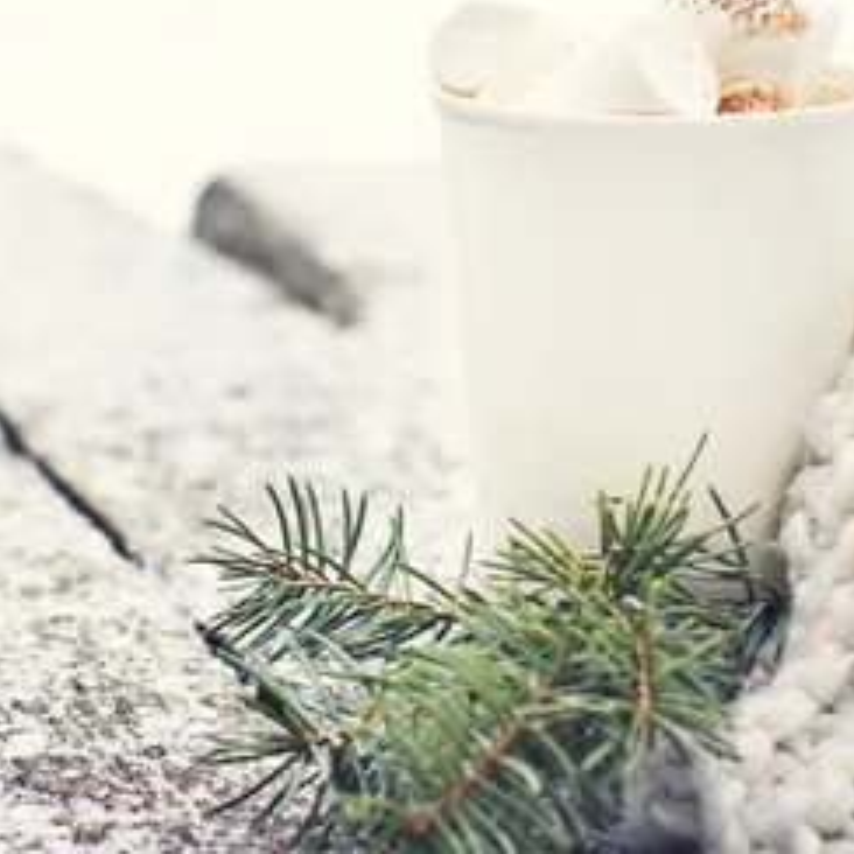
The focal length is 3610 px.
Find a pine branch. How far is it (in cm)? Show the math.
Location: (323, 579)
Opposite edges: (197, 561), (453, 600)
Size in pixels = √((453 − 197)² + (600 − 561)²) = 259 px
Actual size ≈ 4.8 cm
Depth = focal length × actual size / size in pixels = 3610 × 4.8 / 259 = 66.9 cm
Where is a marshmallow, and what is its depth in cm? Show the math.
Location: (638, 75)
Opposite edges: (533, 96), (712, 64)
Size in pixels = √((712 − 533)² + (96 − 64)²) = 182 px
Actual size ≈ 3.3 cm
Depth = focal length × actual size / size in pixels = 3610 × 3.3 / 182 = 65.5 cm
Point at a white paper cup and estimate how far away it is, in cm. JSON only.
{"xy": [652, 299], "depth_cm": 66.4}
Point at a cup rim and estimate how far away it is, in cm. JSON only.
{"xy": [607, 120], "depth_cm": 65.1}
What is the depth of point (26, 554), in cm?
78.4
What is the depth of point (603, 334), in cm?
66.9
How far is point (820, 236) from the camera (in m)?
0.667
